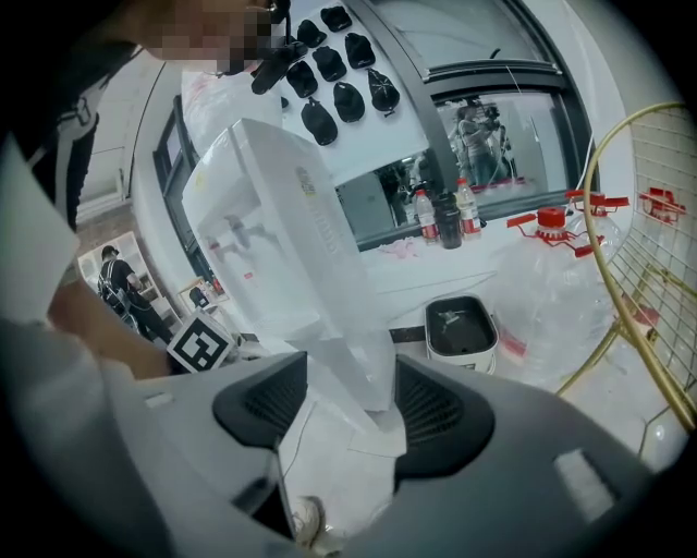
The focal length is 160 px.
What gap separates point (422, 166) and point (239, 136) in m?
0.832

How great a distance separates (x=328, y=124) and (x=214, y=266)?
83.1 cm

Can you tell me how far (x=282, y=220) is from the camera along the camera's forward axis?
0.243m

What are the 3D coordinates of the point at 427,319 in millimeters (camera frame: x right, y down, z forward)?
(256, 155, 519)

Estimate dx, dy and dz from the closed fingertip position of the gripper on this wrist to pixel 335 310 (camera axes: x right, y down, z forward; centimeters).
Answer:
(-2.6, 2.1, 22.6)

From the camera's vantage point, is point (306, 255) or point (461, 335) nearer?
point (306, 255)

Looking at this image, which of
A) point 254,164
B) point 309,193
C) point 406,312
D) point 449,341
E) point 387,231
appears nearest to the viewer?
point 254,164

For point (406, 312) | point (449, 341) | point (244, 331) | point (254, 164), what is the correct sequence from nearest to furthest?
point (254, 164) < point (449, 341) < point (406, 312) < point (244, 331)

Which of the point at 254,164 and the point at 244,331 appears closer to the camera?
the point at 254,164

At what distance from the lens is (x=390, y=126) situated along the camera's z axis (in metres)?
0.641

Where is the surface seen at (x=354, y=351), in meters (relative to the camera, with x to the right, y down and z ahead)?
(0.006, 0.192, 0.385)

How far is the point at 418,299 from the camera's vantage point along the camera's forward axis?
60.8cm

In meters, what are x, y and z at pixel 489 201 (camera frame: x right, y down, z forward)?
(0.792, -0.421, 0.737)

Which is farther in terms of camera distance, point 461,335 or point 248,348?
point 248,348

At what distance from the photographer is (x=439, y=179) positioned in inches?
24.07

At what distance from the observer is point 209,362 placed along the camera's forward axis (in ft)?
0.478

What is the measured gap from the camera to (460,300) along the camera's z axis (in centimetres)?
53.9

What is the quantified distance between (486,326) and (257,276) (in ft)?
2.162

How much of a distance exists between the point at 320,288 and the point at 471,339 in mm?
494

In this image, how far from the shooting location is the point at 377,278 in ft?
2.102

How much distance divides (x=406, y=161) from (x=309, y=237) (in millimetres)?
778

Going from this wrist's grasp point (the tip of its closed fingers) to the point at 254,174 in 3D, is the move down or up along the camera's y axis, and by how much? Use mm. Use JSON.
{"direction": "up", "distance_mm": 211}

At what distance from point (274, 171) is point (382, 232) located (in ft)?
2.532

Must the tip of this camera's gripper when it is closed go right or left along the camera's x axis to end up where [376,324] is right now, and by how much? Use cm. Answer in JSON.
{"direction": "right", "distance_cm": 9.0}

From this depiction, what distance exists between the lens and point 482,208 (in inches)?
27.09

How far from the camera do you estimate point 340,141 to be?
0.734 meters

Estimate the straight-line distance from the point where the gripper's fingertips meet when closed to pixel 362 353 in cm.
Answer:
33.2
